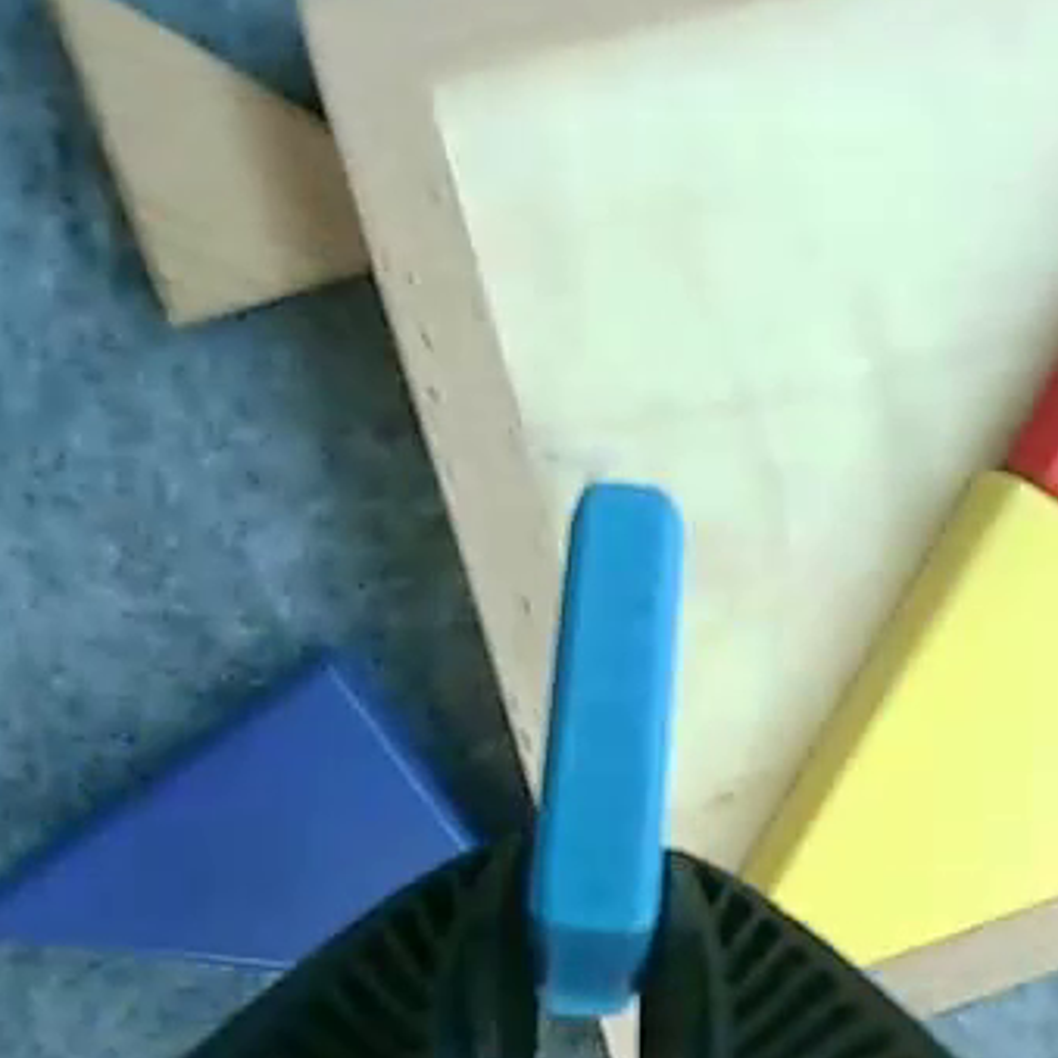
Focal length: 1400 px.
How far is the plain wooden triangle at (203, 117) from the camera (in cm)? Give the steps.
True size ≈ 1.7 cm
Opposite edges: (103, 156), (275, 91)
Apparent size = √((275 − 103)² + (156 − 91)²) = 184 px
Distance = focal length × true size ÷ apparent size = 1400 × 1.7 ÷ 184 = 12.9 cm
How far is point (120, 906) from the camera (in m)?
0.14
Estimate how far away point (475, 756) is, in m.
0.16
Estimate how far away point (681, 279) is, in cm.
14.5
